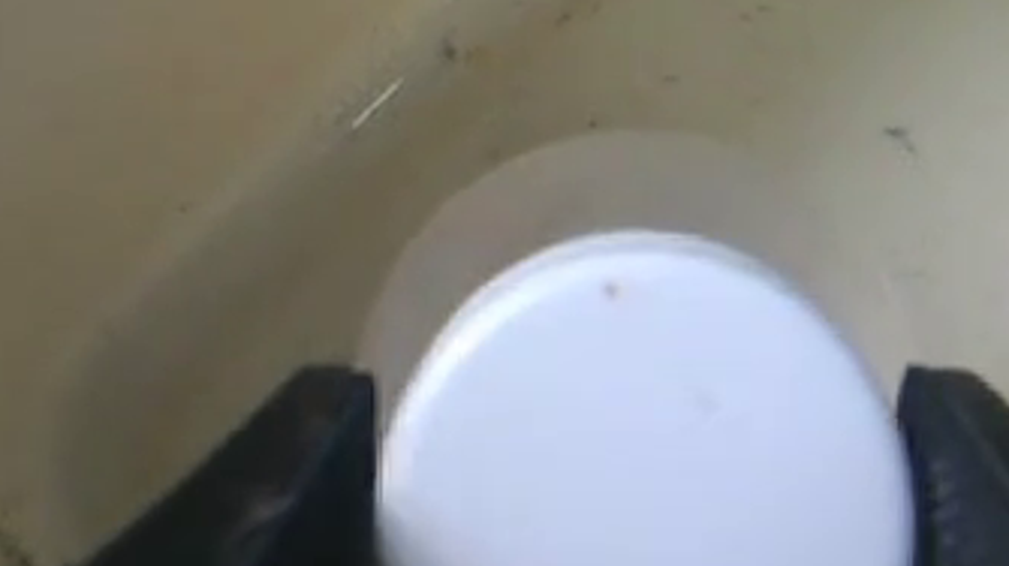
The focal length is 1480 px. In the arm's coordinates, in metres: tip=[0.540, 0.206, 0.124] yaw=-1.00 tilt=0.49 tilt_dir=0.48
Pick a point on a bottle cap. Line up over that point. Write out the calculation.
Bottle cap: pixel (649, 507)
Spot straight below the gripper: (642, 475)
Offset right in the image ≈ -0.001 m
Offset up in the image ≈ 0.000 m
Image right, in the arm's axes = (cos(yaw), sin(yaw)) = (cos(-1.00), sin(-1.00)) = (0.540, -0.841)
Image up, in the arm's axes = (-sin(yaw), cos(yaw)) = (0.841, 0.540)
Move = offset right × image right + offset up × image up = -0.001 × (0.540, -0.841) + 0.000 × (0.841, 0.540) = (-0.001, 0.001) m
Goal = tip + move = (0.540, 0.206) + (-0.001, 0.001) = (0.539, 0.207) m
Length of the move = √((-0.001)² + 0.001²) = 0.001 m
Lined up to begin with (within 0.02 m)? 0.001 < 0.02, so yes
